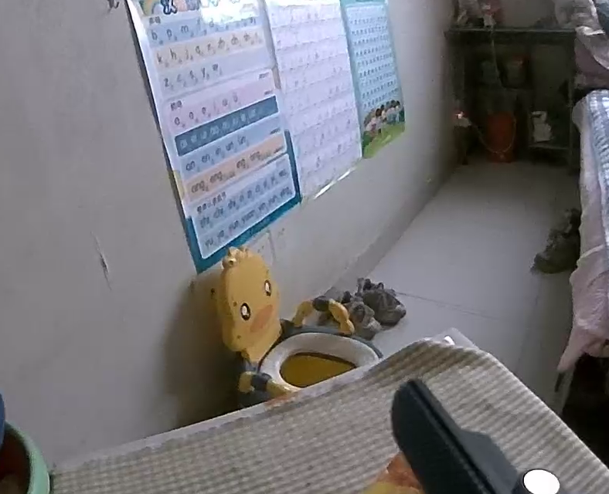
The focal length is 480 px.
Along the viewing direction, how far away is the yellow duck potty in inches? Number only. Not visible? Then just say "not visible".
42.4

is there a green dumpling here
No.

